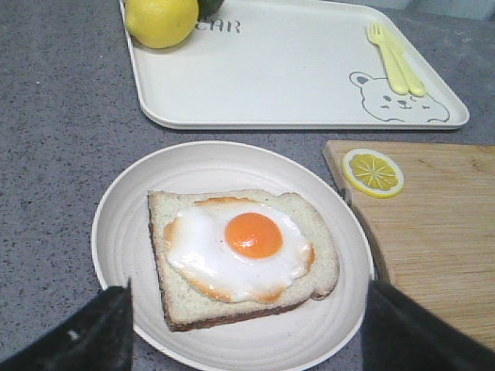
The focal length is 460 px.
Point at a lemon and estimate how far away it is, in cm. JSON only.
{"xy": [162, 18], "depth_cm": 46.3}
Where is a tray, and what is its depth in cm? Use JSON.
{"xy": [292, 66], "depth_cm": 55.6}
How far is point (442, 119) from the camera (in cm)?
55.2
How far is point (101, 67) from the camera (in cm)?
46.2
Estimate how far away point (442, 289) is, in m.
0.358
